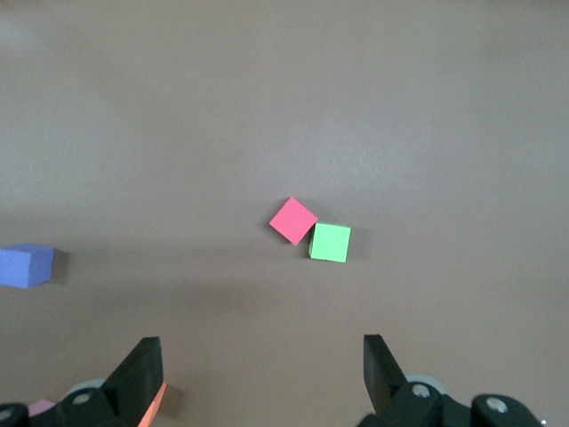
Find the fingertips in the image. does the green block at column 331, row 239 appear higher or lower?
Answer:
higher
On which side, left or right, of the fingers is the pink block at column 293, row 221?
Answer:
right
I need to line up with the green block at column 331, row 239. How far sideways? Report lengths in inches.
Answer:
right 3.6 inches
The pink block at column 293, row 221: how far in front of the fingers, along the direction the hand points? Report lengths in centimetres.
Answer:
approximately 44.0 centimetres
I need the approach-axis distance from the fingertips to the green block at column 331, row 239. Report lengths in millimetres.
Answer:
approximately 421 millimetres
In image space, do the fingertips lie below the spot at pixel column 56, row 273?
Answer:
yes
